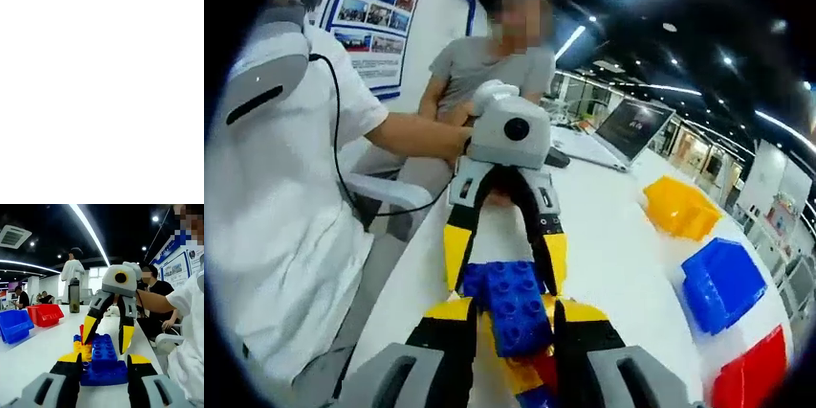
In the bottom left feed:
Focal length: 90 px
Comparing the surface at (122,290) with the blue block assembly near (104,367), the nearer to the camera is the blue block assembly near (104,367).
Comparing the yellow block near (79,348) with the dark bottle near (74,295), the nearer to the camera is the yellow block.
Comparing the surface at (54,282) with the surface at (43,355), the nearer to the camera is the surface at (43,355).
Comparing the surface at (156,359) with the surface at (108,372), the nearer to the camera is the surface at (108,372).
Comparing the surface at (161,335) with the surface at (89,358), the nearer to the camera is the surface at (89,358).
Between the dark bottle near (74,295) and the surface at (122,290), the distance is 45.1 cm.
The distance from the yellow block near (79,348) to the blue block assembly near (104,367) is 6.1 cm.
